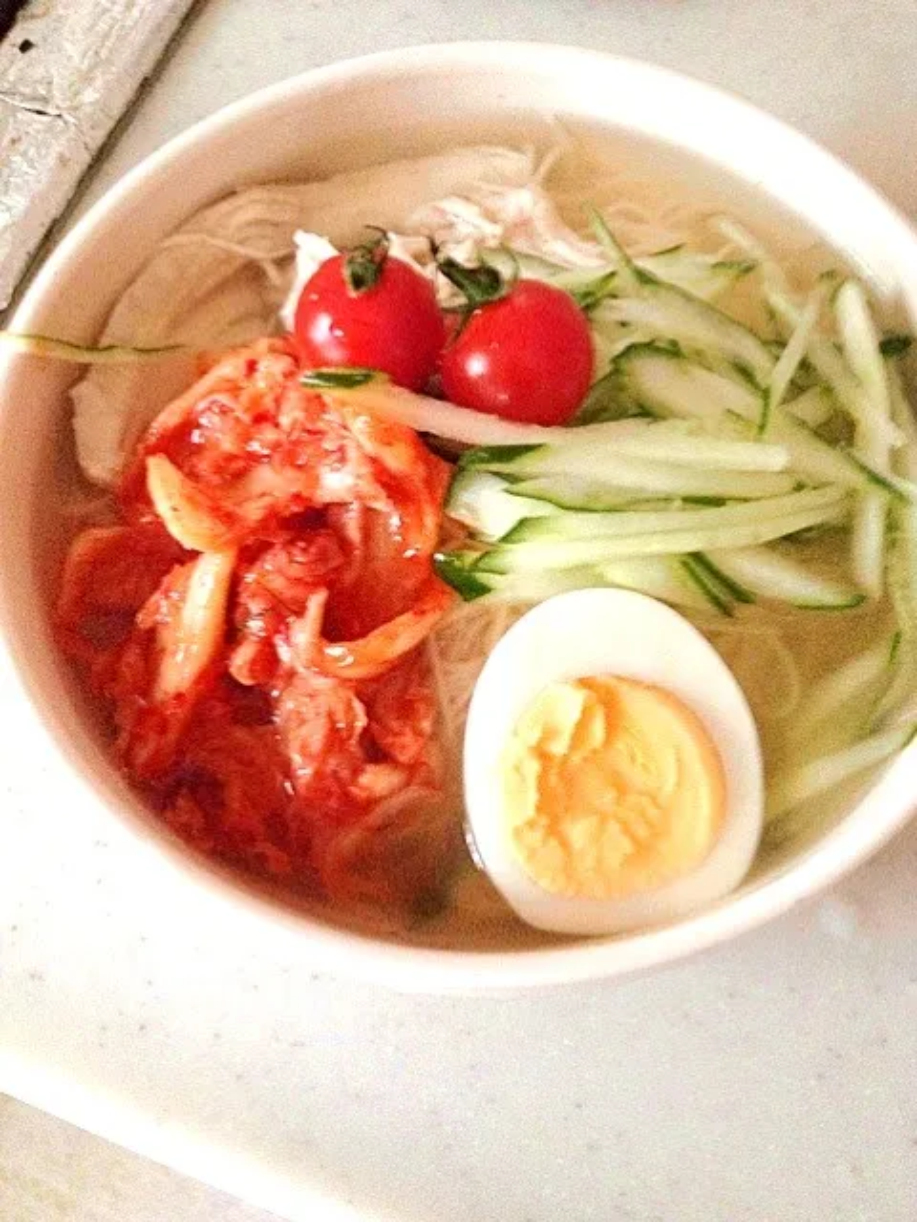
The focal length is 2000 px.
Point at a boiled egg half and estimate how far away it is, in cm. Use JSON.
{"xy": [610, 766], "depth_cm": 30.5}
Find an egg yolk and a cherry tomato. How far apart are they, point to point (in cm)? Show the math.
Egg yolk: pixel (610, 787), depth ~ 30.5 cm
Cherry tomato: pixel (522, 358), depth ~ 31.9 cm
Gap in the image plane ~ 6.8 cm
Depth gap = 31.9 - 30.5 = 1.4 cm
Straight-line distance = sqrt(gap in the image plane**2 + depth gap**2) = sqrt(6.8**2 + 1.4**2) = 6.9 cm
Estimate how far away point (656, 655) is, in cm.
31.5
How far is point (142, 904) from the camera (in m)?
0.33
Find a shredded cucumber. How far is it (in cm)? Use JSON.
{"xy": [644, 545], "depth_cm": 32.1}
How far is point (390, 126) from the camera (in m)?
0.36
